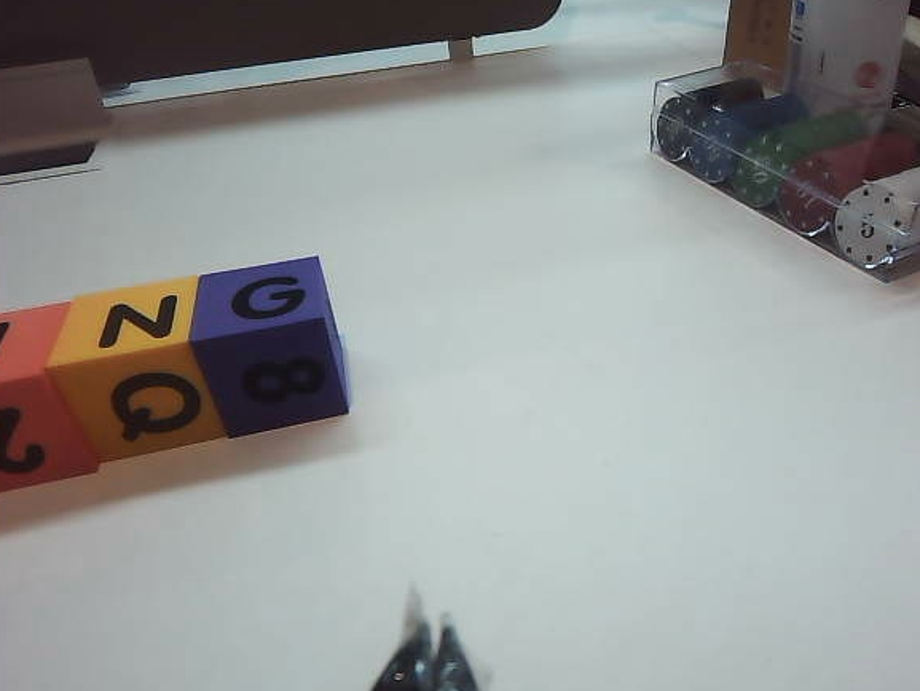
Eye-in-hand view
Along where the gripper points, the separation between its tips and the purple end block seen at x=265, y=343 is 18.0 cm.
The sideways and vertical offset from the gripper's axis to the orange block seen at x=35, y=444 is 17.5 cm to the left and 9.4 cm down.
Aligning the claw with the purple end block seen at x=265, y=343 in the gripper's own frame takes 8.6 cm to the left and 6.0 cm down.
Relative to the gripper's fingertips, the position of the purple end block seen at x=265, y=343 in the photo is higher.
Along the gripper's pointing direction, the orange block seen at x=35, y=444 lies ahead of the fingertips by 15.9 cm.
